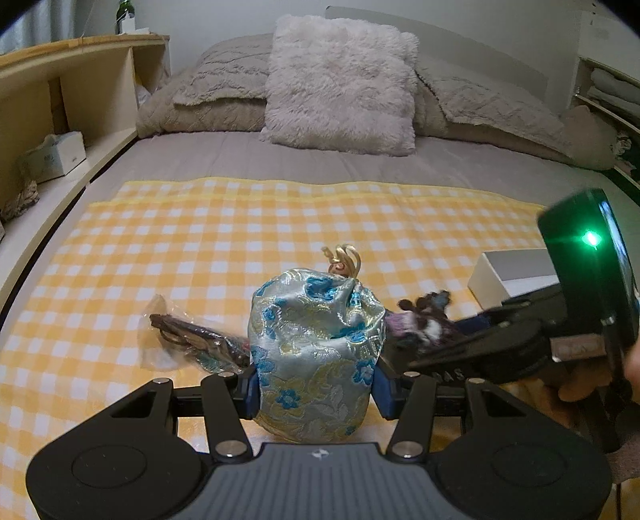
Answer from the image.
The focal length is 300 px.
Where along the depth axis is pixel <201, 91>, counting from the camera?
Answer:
Depth: 57.1 cm.
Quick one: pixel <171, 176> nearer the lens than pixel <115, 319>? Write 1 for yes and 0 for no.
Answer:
0
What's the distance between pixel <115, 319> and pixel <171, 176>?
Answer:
It comes to 33.2 cm.
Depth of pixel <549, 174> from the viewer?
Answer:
The depth is 70.5 cm.
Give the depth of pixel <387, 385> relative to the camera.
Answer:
Maybe 10.7 cm.
